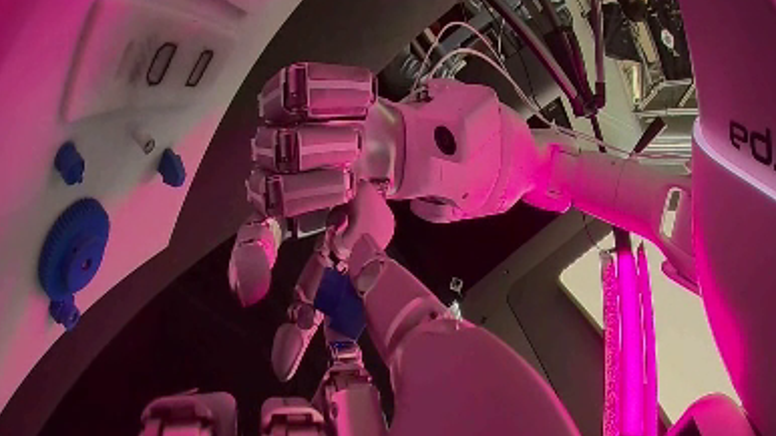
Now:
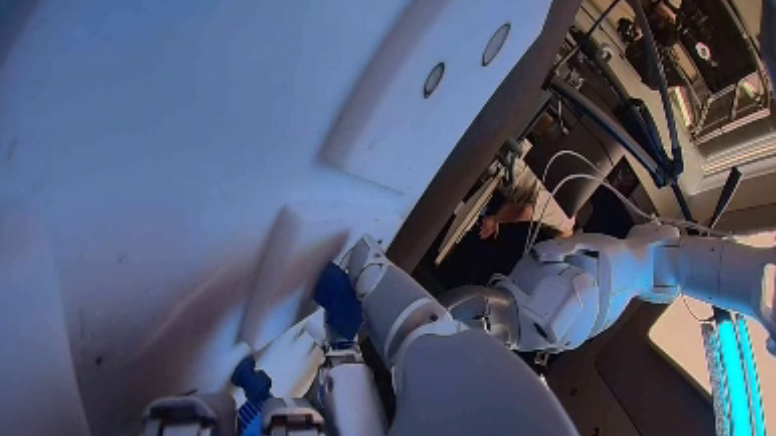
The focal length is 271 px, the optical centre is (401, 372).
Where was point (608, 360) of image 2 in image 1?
[518, 294]
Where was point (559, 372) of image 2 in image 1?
[471, 298]
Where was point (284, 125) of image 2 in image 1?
out of view
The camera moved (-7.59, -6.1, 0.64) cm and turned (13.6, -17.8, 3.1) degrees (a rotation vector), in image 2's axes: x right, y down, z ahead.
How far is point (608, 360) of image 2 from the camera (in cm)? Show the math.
In image 1: (518, 294)
Lens distortion: too large to triangulate
Estimated depth ≈ 207.1 cm
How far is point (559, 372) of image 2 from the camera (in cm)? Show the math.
In image 1: (471, 298)
Lens distortion: too large to triangulate
Estimated depth ≈ 273.0 cm
